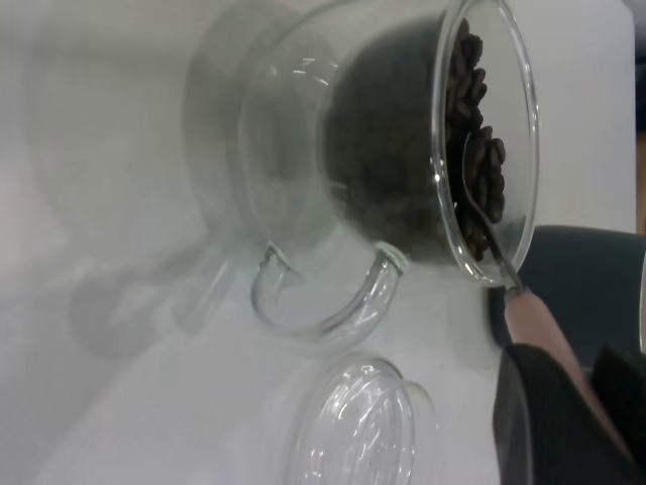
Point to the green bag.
This image doesn't seem to have a green bag in it.
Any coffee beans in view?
Yes.
